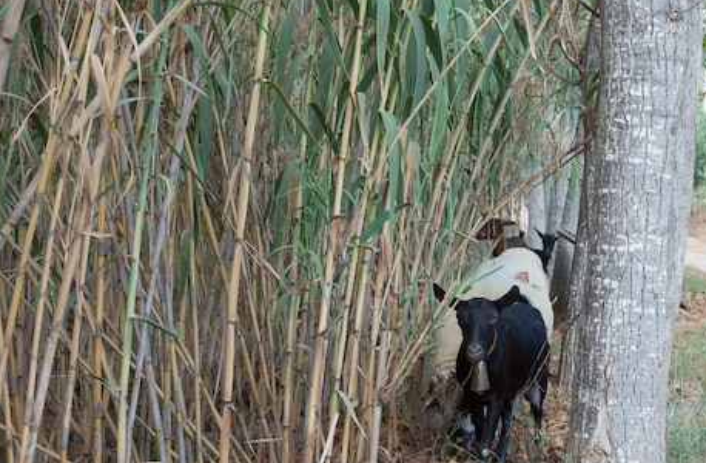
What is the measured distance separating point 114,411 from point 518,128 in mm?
1992

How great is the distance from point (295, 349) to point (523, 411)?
1.94 metres

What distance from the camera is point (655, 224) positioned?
10.4 feet

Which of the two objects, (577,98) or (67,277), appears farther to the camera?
(577,98)

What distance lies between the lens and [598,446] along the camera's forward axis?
3.19m

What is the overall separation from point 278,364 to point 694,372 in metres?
3.32

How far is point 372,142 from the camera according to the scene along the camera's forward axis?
9.16ft

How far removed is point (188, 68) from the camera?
2.59m

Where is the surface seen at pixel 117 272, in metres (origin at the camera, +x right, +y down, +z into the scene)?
(-0.61, 0.11, 2.70)

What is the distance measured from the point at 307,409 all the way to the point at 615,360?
40.1 inches

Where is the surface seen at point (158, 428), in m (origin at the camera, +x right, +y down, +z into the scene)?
(-0.47, 0.48, 2.52)

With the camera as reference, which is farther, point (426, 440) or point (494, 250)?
point (494, 250)

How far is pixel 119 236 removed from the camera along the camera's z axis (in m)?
2.62

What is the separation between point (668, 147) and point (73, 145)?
184 centimetres

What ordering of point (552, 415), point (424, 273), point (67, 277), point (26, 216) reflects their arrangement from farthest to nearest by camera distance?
1. point (552, 415)
2. point (424, 273)
3. point (26, 216)
4. point (67, 277)

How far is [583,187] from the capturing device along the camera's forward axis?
11.5ft

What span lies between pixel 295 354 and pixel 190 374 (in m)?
0.36

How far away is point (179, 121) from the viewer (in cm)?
236

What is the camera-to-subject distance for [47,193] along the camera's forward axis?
2390mm

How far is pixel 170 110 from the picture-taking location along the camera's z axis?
2.63 meters

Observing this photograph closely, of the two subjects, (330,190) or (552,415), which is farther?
(552,415)

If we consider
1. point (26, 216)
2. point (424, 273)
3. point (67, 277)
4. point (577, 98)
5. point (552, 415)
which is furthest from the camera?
point (577, 98)

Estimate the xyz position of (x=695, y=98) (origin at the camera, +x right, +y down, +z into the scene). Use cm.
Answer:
(105, -41, 326)
